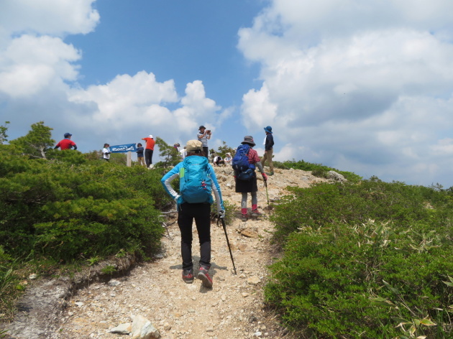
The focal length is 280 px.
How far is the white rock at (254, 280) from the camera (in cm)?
486.7
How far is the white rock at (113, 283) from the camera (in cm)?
452.1
